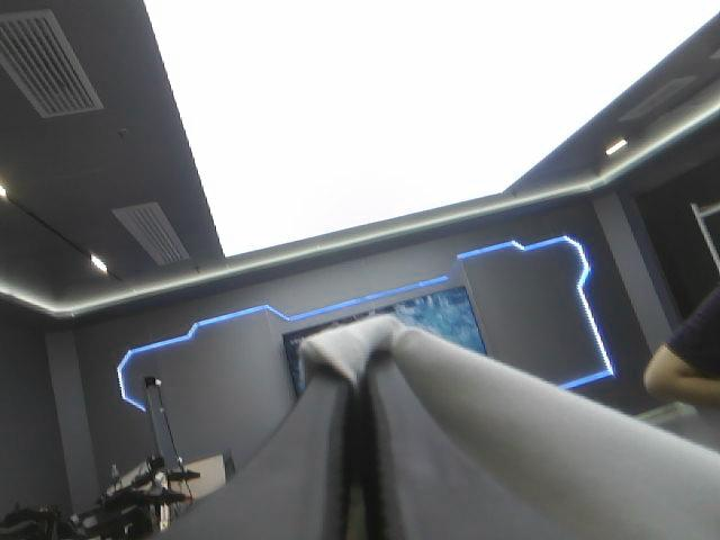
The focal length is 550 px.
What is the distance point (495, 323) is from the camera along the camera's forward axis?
281.1cm

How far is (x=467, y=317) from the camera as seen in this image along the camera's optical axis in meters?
2.807

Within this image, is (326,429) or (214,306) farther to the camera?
(214,306)

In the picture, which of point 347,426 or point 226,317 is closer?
point 347,426

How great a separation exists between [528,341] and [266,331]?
132.0 cm

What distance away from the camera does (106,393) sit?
8.604ft

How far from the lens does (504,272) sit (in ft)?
9.522

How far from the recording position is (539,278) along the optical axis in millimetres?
2911

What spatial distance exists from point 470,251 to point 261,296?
111.5cm

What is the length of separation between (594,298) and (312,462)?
3081mm

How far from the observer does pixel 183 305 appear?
2.800 metres

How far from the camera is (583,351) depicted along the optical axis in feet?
9.220

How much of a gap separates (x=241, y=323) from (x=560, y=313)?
5.346 ft

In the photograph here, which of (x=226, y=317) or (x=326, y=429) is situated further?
(x=226, y=317)

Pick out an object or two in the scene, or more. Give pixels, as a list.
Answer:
- T-shirt [343,347]

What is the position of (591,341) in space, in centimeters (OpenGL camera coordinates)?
(118.9, -50.1, -282.9)

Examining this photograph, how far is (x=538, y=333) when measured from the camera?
2.818 metres

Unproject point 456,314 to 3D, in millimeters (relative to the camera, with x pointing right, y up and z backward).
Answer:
(508, -364, -2807)
